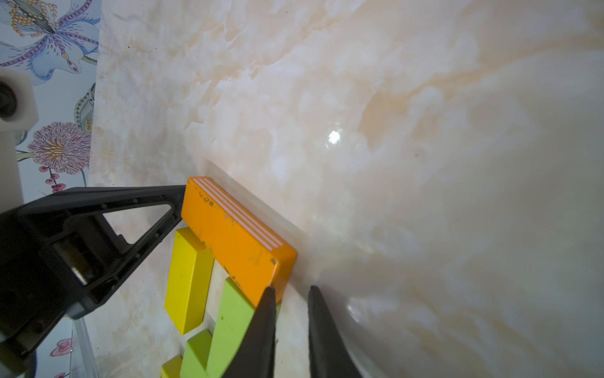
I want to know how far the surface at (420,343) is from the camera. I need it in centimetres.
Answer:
7.2 cm.
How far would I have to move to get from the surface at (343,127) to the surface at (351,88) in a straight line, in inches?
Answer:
0.6 in.
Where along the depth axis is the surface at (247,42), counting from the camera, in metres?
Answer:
0.126 m.
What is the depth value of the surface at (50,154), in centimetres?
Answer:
38.3 cm.
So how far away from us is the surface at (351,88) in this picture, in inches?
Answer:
3.4 in.
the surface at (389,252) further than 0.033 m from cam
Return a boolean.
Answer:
True
